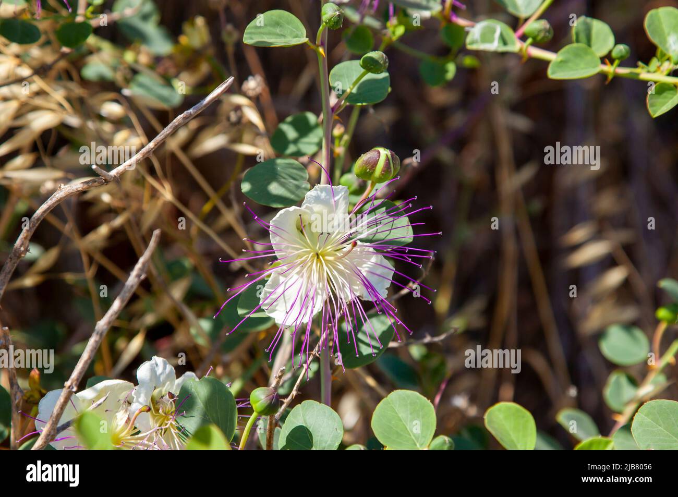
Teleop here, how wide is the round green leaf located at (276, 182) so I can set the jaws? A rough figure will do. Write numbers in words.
Three centimetres.
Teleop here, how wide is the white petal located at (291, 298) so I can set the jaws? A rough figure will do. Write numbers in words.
Two centimetres.
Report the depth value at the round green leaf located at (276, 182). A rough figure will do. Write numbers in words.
Thirty-eight centimetres.
